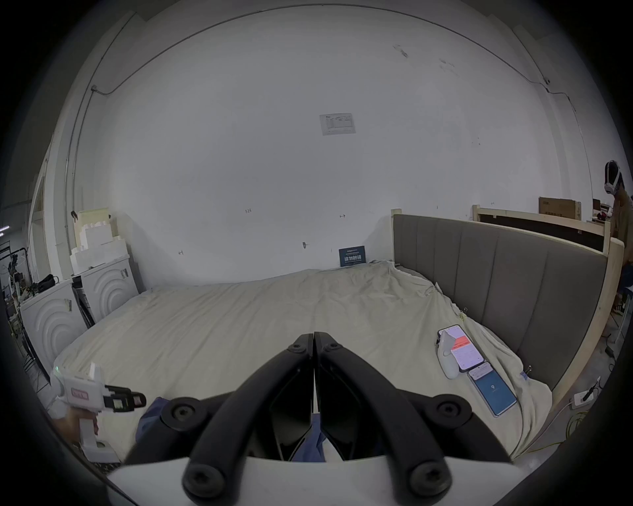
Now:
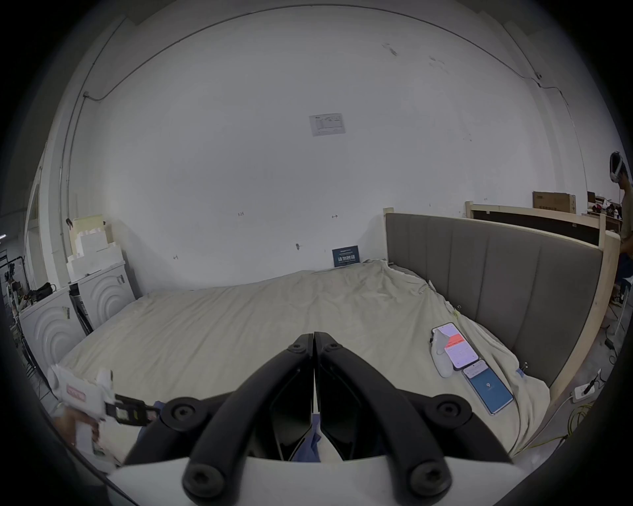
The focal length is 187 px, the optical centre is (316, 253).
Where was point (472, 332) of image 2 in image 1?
[478, 335]
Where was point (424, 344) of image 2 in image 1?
[430, 346]
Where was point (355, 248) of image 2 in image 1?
[362, 248]
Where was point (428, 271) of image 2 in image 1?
[435, 273]
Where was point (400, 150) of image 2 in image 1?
[408, 151]
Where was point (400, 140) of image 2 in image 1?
[408, 142]
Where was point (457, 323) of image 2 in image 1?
[463, 325]
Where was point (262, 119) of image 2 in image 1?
[271, 117]
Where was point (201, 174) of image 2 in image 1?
[209, 170]
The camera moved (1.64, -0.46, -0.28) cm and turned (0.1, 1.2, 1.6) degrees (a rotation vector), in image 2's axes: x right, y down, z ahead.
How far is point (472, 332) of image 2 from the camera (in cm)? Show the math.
In image 1: (478, 335)
Lens distortion: too large to triangulate
Estimated depth ~ 37.0 cm
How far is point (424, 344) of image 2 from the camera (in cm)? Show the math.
In image 1: (430, 346)
Lens distortion: too large to triangulate
Estimated depth ~ 42.5 cm
